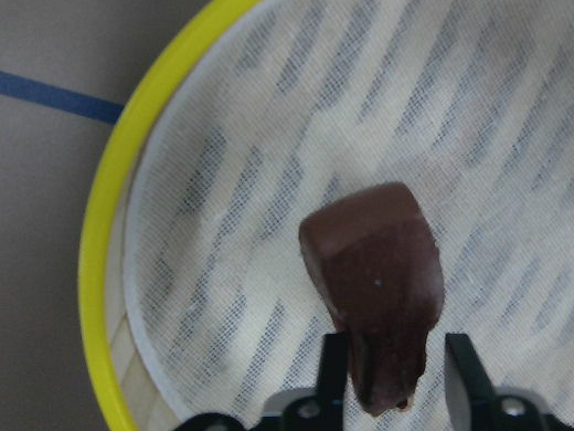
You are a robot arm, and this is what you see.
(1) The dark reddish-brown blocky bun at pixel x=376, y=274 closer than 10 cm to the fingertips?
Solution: Yes
